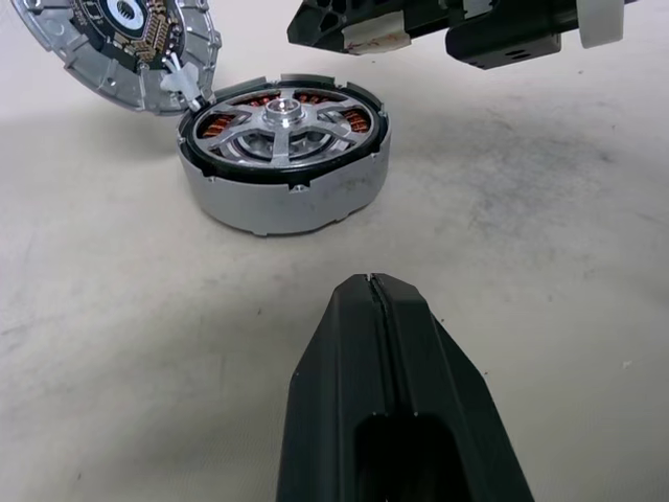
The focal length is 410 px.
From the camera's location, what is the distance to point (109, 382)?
0.123 meters

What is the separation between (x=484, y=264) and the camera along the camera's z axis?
0.151 meters

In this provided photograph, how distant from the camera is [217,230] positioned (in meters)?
0.170

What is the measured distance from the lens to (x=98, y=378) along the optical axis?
124 millimetres

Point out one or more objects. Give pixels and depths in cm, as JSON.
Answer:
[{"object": "spoked rotor", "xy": [283, 117], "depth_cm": 18.5}, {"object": "motor housing", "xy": [283, 204], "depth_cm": 15.1}]

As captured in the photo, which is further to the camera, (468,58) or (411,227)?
(411,227)

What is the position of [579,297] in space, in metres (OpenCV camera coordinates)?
(0.084, 0.016, 0.138)

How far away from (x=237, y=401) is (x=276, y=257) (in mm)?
57

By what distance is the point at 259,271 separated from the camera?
15.3 centimetres

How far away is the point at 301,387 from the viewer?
6.6 cm

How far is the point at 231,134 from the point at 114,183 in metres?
0.065

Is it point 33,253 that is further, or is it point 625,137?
point 625,137

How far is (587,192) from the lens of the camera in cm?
17.6

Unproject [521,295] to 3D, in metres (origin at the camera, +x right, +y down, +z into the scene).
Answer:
(0.064, 0.015, 0.140)

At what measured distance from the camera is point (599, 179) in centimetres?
18.2

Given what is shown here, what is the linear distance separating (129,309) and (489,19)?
15.0 cm

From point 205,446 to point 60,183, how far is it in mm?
154

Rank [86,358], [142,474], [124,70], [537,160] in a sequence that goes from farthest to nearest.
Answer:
[537,160], [124,70], [86,358], [142,474]
